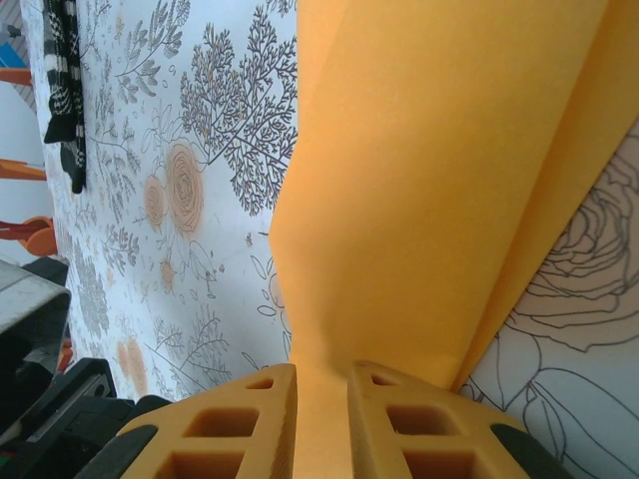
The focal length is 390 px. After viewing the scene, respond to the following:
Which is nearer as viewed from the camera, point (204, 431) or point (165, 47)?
point (204, 431)

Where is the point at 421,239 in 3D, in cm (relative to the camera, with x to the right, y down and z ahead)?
(1.8, 0.0, 7.2)

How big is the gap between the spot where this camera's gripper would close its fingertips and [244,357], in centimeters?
6.3

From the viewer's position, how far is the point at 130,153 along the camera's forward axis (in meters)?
0.224

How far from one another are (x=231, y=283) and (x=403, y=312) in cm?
8.7

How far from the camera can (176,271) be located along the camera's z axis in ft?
0.630

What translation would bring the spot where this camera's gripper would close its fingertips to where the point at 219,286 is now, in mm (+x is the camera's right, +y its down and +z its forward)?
(-41, -15, 62)

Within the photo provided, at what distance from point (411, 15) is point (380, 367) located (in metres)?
0.069

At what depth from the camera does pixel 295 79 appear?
0.341ft

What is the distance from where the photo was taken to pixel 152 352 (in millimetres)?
244

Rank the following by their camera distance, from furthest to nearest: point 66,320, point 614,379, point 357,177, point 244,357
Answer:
point 244,357 > point 66,320 > point 357,177 > point 614,379

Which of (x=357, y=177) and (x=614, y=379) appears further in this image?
(x=357, y=177)

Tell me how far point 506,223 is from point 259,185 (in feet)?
0.263

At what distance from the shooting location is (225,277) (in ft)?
0.495

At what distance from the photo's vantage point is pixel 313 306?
9.4cm

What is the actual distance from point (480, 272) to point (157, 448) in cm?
5.8

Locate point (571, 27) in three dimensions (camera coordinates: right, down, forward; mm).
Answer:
(34, -28, 52)

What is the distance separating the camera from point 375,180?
0.246 feet

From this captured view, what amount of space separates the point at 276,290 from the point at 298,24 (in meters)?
0.075

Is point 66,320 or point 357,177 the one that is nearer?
point 357,177

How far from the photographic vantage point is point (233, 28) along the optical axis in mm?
124

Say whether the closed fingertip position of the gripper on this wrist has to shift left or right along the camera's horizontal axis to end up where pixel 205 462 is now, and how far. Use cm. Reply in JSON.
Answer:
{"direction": "left", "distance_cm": 1.8}

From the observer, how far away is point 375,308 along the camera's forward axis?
82mm

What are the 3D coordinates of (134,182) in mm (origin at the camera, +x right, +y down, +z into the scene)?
(-108, -33, 226)

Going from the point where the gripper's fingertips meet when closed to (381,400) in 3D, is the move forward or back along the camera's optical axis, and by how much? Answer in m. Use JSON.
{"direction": "back", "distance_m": 0.021}

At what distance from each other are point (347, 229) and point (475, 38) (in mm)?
40

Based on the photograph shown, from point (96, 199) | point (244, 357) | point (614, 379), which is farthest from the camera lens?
point (96, 199)
